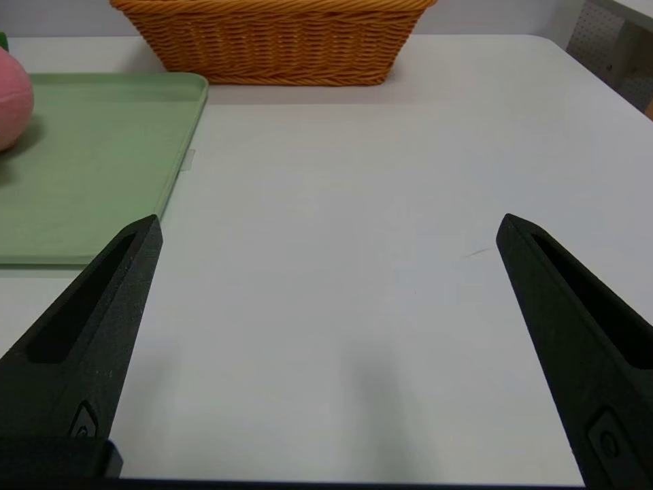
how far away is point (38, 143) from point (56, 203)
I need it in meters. 0.096 meters
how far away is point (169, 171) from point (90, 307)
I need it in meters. 0.261 meters
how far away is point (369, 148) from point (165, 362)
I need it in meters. 0.235 meters
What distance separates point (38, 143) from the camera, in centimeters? 34.7 centimeters
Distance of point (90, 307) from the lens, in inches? 3.2 inches
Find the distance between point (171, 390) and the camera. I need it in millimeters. 197 millimeters
